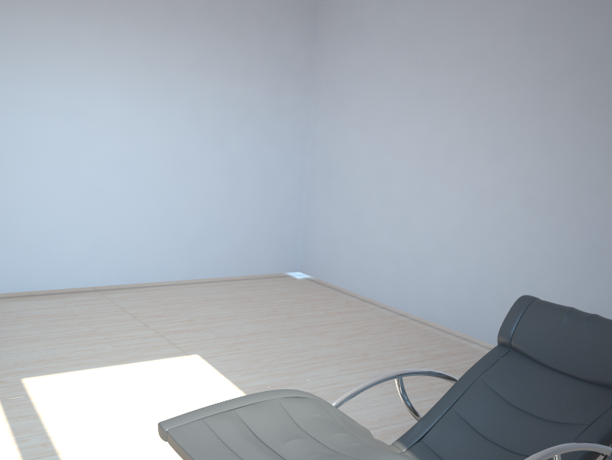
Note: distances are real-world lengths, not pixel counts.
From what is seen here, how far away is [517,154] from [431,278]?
1357mm

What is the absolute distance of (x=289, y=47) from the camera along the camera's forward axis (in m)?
7.25

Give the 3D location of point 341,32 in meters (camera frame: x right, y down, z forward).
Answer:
(0.36, -1.99, 7.11)

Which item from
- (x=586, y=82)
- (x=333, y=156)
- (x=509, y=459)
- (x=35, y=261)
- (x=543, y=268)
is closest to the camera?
(x=509, y=459)

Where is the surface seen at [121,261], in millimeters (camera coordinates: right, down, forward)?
(-1735, 299, 6553)

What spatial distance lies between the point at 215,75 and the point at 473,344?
3.45 m

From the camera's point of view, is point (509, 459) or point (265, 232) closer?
point (509, 459)

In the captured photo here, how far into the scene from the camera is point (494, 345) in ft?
18.7

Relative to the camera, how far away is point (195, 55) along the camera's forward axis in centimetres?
664

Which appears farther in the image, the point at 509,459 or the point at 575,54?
the point at 575,54

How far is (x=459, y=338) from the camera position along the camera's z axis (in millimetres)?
5959

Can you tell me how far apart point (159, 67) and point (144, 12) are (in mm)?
509

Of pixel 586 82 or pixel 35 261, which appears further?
pixel 35 261

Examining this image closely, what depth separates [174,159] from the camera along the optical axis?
22.0ft

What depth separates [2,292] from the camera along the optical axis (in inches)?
234

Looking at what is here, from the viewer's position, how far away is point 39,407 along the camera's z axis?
3881mm

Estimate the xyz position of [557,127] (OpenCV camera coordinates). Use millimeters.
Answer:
(1815, -741, 5189)

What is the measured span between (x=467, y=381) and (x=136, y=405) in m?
1.94

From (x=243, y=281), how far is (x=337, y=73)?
7.70 feet

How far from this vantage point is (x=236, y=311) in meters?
6.16

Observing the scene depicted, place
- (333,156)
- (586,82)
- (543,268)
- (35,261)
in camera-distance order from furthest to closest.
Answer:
1. (333,156)
2. (35,261)
3. (543,268)
4. (586,82)

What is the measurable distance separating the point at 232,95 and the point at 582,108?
10.9ft

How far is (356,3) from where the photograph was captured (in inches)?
272
